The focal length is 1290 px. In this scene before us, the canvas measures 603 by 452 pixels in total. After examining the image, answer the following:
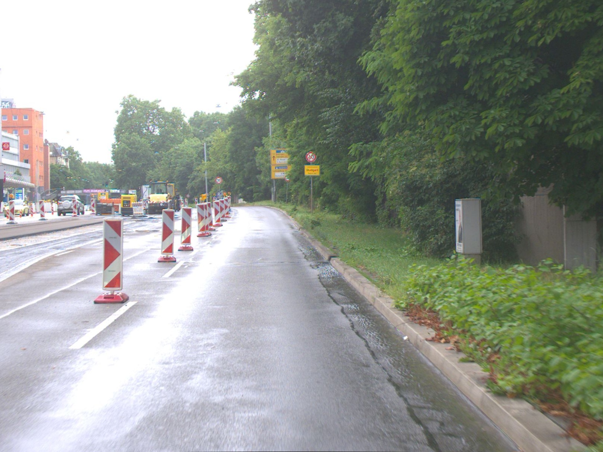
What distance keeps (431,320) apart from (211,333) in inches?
96.6

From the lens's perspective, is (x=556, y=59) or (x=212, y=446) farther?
(x=556, y=59)

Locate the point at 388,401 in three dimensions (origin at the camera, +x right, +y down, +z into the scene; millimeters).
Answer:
(667, 1340, 9940)

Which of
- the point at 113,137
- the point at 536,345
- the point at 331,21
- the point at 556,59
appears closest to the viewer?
the point at 536,345

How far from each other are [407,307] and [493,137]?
6.33 m

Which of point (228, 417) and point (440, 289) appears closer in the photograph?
point (228, 417)

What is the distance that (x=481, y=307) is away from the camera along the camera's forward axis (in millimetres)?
12370

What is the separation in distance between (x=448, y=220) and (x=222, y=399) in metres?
18.0

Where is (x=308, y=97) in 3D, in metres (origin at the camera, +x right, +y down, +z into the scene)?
(0.29, -5.28, 53.35)

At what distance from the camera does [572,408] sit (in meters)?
8.70

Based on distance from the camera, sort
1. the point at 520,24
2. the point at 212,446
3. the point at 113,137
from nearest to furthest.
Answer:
the point at 212,446
the point at 113,137
the point at 520,24

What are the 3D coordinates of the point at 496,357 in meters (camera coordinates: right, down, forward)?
(1.65, 1.10, 10.95)

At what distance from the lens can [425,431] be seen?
8584 mm

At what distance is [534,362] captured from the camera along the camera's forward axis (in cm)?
912

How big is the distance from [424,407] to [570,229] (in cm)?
1631

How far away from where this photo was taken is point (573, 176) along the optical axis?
71.8ft

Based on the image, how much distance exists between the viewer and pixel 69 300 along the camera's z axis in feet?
62.0

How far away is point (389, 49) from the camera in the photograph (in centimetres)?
2978

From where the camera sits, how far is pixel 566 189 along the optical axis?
22.0m

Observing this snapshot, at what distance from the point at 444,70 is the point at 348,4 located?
33.0 feet

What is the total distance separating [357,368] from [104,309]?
21.6 ft

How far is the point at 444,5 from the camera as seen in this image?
21.6m

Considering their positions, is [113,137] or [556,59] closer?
[113,137]
